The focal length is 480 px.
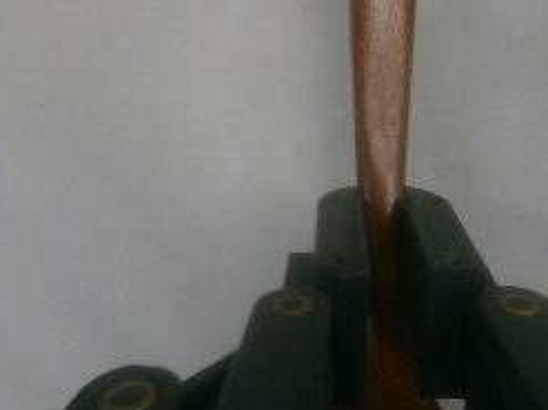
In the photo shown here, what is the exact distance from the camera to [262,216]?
5.36 inches

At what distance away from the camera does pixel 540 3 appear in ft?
0.415

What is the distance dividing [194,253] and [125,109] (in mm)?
47

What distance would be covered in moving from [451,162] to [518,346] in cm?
7.9

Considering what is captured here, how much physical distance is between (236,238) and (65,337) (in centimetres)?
5.5

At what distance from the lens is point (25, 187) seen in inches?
5.87

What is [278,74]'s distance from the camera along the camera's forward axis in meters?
0.138

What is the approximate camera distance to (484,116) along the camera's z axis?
0.417 feet

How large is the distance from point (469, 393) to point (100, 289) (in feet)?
0.349

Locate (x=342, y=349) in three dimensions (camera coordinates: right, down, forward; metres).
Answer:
(0.010, 0.021, 0.071)

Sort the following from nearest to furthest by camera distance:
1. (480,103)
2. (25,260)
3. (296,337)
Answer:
(296,337) → (480,103) → (25,260)

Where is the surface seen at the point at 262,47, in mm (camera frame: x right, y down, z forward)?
(-3, -46, 140)

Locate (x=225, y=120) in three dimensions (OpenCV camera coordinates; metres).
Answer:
(-0.013, -0.024, 0.140)

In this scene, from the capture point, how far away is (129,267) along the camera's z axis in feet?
0.466

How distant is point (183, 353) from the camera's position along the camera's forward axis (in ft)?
0.451

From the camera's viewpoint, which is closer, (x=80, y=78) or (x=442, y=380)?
(x=442, y=380)

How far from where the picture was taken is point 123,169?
14.4 centimetres

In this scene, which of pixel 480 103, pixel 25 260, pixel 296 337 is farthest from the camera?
pixel 25 260

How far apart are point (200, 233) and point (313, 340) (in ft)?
0.271

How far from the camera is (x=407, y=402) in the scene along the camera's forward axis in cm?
8.2

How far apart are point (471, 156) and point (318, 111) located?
44mm

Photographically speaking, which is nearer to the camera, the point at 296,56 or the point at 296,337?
the point at 296,337

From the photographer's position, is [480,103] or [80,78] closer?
[480,103]
